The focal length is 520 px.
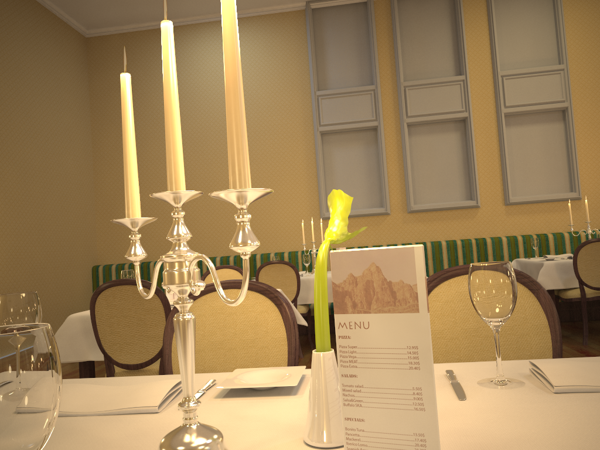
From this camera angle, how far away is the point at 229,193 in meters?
0.54

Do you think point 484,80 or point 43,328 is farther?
point 484,80

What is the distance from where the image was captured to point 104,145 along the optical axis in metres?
7.63

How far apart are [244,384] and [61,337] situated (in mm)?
2341

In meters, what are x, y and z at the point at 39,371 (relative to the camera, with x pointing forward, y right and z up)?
(0.42, -0.21, -0.12)

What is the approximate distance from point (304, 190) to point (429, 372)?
666cm

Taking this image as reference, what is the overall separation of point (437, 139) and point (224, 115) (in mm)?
3000

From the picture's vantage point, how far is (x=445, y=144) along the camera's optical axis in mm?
7074

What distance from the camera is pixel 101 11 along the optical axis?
7.12 m

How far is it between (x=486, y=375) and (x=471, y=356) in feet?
1.61

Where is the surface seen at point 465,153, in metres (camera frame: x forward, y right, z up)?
(7.03, 2.24, 0.96)

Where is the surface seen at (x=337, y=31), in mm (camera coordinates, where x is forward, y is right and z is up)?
(7322, 533, 2729)

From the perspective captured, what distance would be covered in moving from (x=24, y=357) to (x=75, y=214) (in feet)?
23.8

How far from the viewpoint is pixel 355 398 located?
0.63 meters

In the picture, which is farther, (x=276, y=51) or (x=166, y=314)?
(x=276, y=51)

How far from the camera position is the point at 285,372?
110 cm

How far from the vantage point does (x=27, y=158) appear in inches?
242

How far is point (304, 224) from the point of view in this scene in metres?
7.20

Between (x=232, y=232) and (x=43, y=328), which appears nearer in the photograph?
(x=43, y=328)

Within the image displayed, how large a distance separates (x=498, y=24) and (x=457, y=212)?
8.57 feet

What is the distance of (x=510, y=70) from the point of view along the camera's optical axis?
23.0 ft

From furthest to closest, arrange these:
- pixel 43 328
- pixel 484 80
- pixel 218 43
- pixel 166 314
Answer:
pixel 218 43, pixel 484 80, pixel 166 314, pixel 43 328

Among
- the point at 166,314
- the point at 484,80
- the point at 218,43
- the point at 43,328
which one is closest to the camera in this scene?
the point at 43,328
